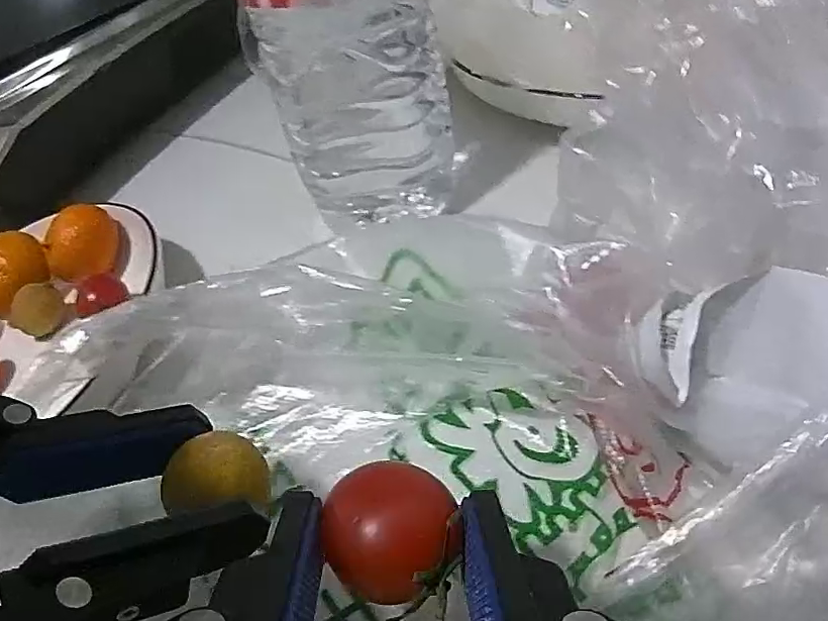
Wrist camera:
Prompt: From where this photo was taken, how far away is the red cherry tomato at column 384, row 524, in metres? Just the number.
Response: 0.109

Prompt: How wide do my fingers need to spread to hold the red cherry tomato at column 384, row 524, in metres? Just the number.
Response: 0.024

